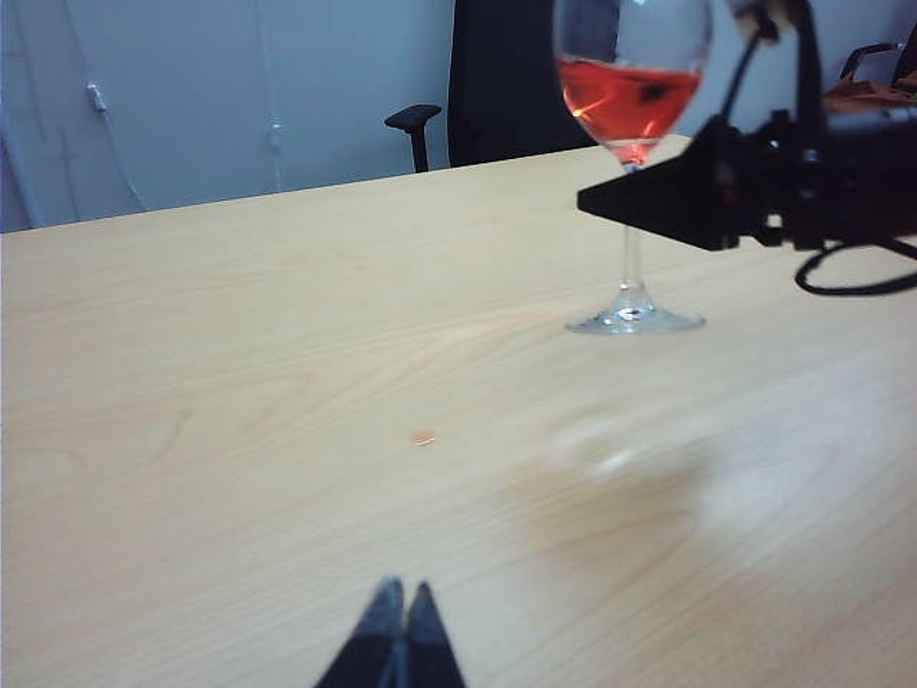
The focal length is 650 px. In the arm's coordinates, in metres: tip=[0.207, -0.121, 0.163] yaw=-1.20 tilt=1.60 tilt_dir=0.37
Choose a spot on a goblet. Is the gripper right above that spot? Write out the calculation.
Goblet: pixel (632, 86)
Spot straight below the gripper: below the image
Error right in the image ≈ 0.083 m
Error up in the image ≈ 0.261 m
Image right, in the arm's axes = (cos(yaw), sin(yaw)) = (cos(-1.20), sin(-1.20)) = (0.362, -0.932)
Image up, in the arm's axes = (-sin(yaw), cos(yaw)) = (0.932, 0.362)
Move = error right * image right + error up * image up = 0.083 * (0.362, -0.932) + 0.261 * (0.932, 0.362) = (0.273, 0.017) m
New position = tip + move = (0.207, -0.121) + (0.273, 0.017) = (0.480, -0.104) m
Distance to move = sqrt(0.273^2 + 0.017^2) = 0.274 m
Lined up (within 0.02 m)? 0.274 >= 0.02, so no
